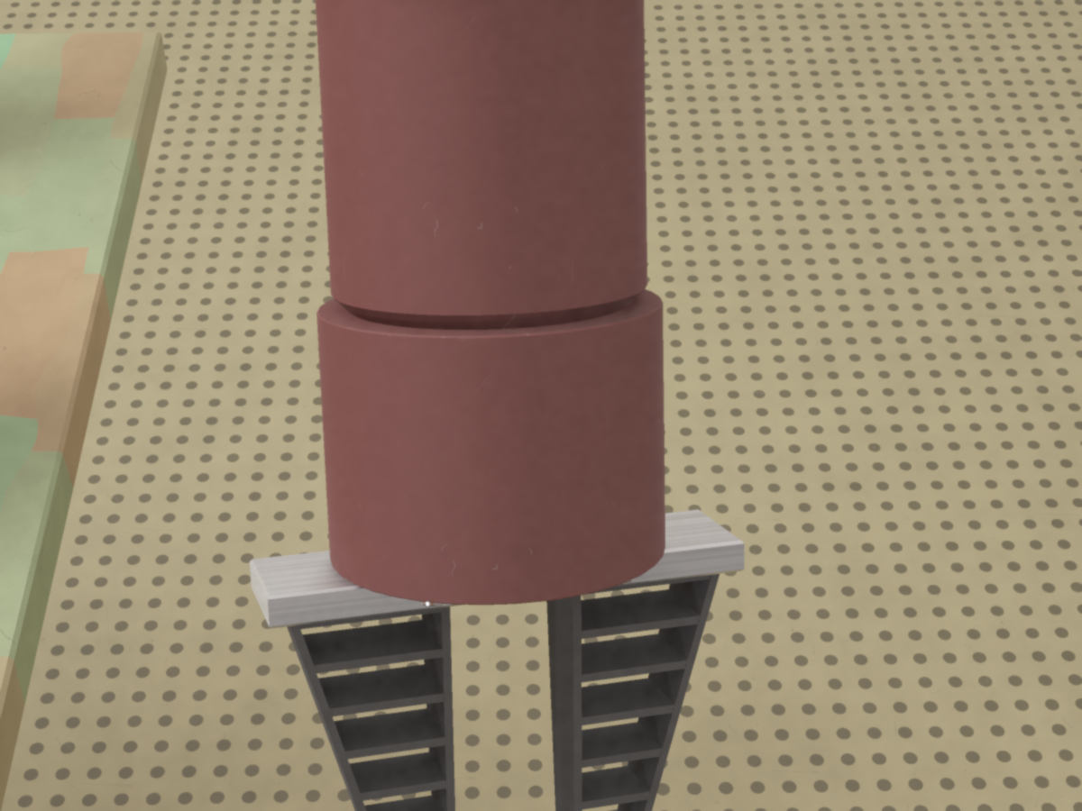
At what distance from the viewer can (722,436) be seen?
203.9 centimetres

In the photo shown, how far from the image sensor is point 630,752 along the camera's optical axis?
0.347 meters

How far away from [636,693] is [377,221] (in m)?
0.110

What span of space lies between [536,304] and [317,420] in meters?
1.776

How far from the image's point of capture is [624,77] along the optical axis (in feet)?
0.997

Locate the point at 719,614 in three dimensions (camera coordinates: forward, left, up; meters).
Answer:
(1.854, -0.182, -0.212)

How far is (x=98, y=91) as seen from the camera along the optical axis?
3.474 feet

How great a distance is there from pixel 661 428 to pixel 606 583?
3.0cm

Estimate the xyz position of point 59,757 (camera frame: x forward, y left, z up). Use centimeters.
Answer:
(172.9, 45.6, -33.3)

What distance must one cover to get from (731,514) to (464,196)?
5.511ft

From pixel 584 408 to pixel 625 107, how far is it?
0.051 m

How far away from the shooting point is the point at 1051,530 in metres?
1.937

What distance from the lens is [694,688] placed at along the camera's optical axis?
70.32 inches

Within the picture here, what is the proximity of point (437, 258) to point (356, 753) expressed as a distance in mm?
94

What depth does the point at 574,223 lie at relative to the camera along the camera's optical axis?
30.0 cm

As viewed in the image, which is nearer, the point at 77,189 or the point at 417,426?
the point at 417,426

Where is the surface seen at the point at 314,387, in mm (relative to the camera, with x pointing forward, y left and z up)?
(2098, 260, 21)

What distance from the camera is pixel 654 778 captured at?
0.350 meters

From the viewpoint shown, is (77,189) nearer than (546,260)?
No

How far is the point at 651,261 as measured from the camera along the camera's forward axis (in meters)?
2.260
